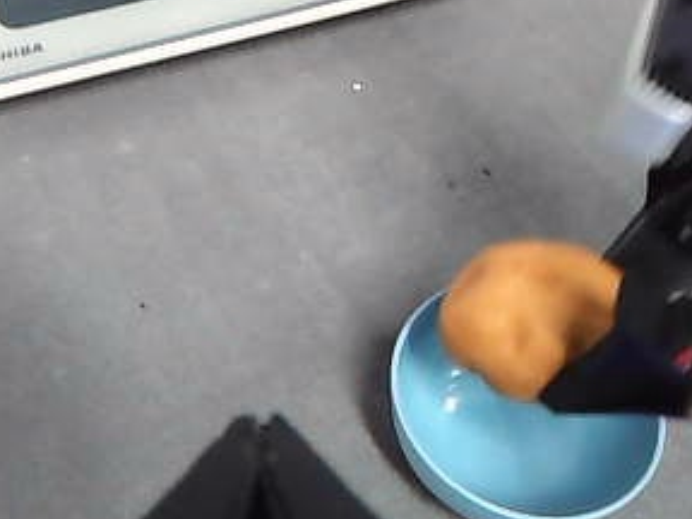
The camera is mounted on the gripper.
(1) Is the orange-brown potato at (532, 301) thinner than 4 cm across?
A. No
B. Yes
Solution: A
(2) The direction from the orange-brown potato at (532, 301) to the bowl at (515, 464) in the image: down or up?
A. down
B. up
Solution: A
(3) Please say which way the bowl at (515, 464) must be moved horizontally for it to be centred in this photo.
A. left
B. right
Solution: A
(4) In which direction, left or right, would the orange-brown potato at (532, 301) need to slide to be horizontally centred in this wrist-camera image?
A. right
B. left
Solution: B
